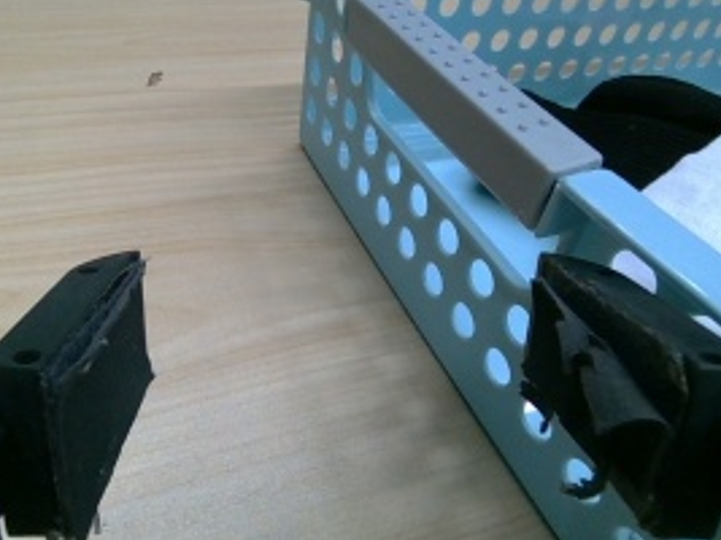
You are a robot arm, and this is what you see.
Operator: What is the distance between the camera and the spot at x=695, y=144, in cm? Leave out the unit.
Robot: 24.5
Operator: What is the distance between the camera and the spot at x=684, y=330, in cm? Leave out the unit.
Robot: 7.5
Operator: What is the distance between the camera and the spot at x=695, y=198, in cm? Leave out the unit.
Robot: 19.5
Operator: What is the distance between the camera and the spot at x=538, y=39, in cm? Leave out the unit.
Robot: 26.2
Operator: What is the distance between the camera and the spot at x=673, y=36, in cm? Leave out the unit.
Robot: 29.8
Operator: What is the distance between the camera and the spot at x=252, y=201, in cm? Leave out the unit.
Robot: 21.3
